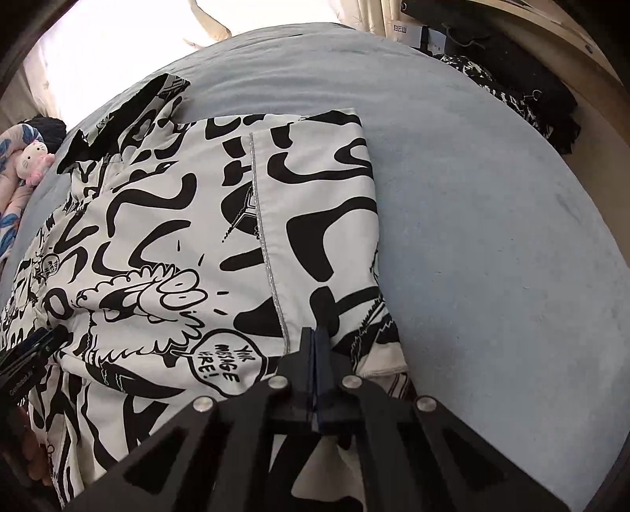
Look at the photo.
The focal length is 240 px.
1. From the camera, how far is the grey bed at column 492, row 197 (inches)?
About 5.8 inches.
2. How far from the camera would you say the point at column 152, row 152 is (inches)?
Roughly 8.7 inches from the viewpoint.
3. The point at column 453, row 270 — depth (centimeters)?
It's roughly 12.6 centimeters from the lens.
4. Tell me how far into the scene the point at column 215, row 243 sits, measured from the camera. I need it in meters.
Close to 0.152 meters.
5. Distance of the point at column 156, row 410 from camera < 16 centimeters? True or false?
true
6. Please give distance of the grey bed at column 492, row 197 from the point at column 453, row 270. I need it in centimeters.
I'd say 8.6 centimeters.
